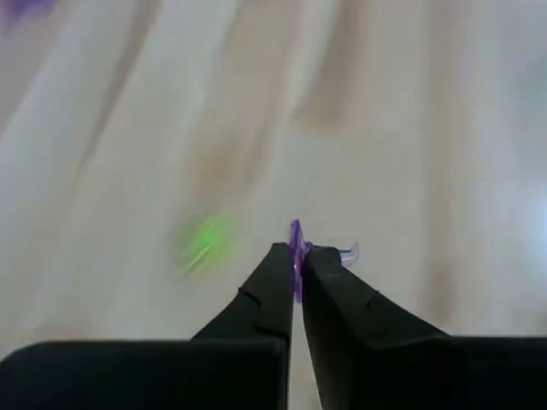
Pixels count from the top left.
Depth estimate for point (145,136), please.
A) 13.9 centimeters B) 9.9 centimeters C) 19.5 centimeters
C
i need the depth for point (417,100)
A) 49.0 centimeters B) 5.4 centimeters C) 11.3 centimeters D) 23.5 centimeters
D
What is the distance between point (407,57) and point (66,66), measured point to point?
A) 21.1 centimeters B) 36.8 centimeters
A
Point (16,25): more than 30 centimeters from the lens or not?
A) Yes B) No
B
